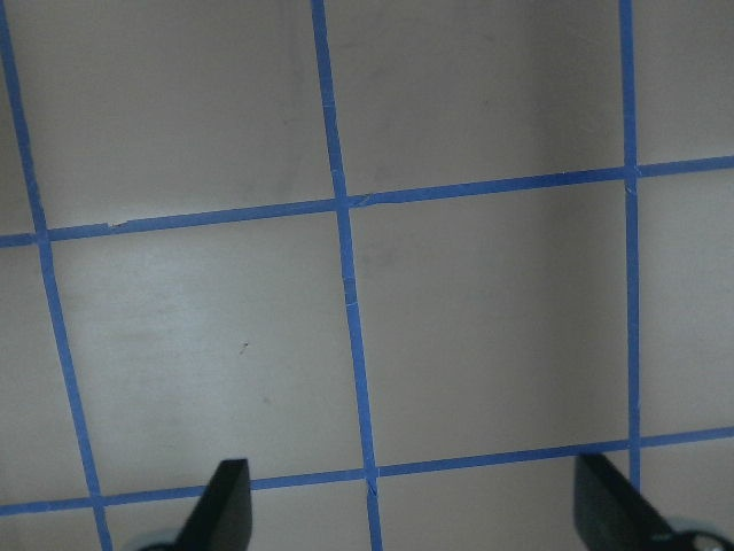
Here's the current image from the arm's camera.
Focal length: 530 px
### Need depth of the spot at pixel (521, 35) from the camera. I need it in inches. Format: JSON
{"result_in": 16.5}

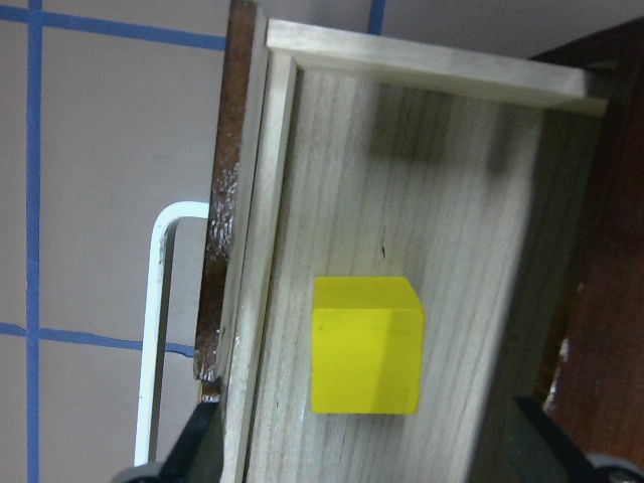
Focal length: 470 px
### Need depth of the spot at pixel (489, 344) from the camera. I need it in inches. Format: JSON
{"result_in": 10.2}

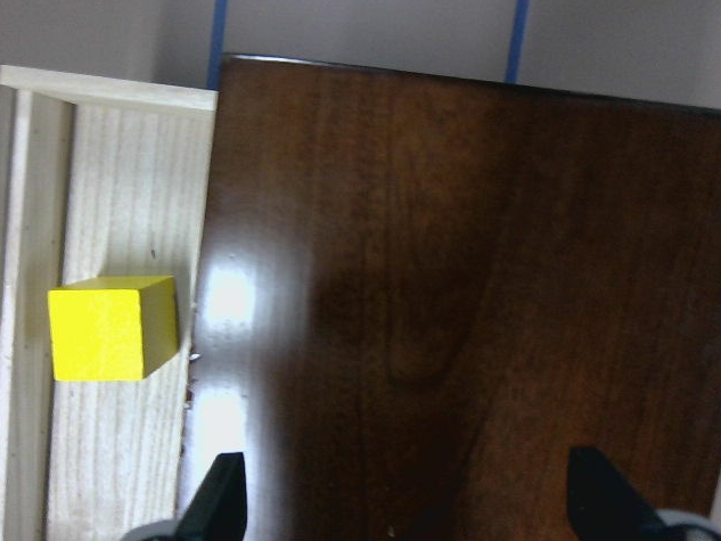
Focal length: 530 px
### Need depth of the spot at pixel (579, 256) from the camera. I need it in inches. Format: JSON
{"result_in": 9.4}

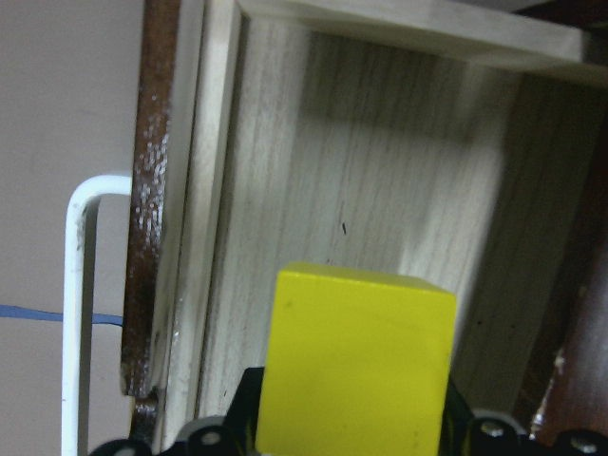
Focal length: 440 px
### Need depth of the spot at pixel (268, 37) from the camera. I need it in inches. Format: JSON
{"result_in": 7.0}

